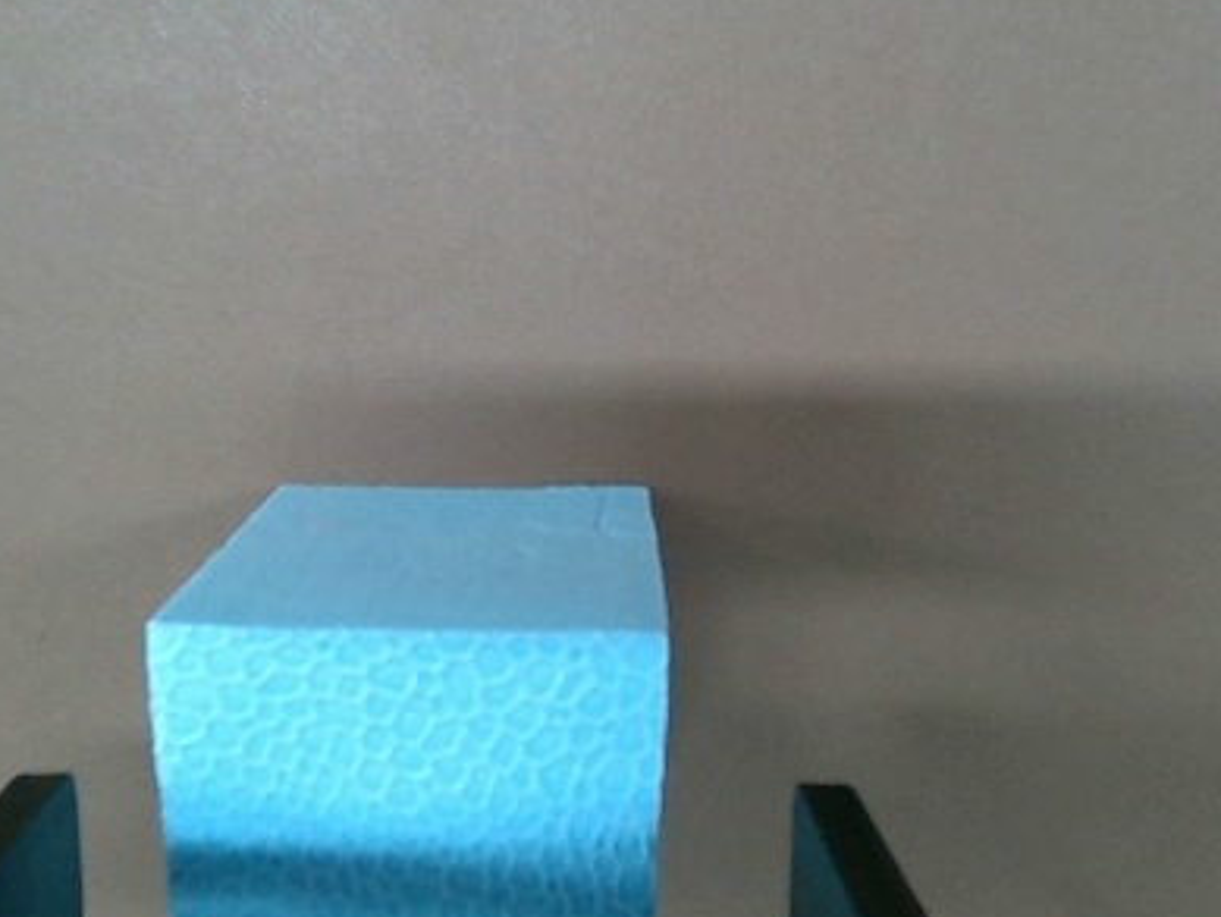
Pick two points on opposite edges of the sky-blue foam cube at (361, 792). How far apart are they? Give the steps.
True size ≈ 5.7 cm
Opposite edges: (158, 792), (660, 792)
Size in pixels = 660 − 158 = 502 px
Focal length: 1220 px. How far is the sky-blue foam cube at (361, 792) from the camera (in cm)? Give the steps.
Depth = focal length × true size ÷ size in pixels = 1220 × 5.7 ÷ 502 = 13.9 cm
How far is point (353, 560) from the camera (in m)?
0.158
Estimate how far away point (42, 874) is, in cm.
13.9
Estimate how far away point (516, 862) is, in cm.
13.6
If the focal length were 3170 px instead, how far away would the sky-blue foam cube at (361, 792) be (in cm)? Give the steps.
Depth = focal length × true size ÷ size in pixels = 3170 × 5.7 ÷ 502 = 36.0 cm
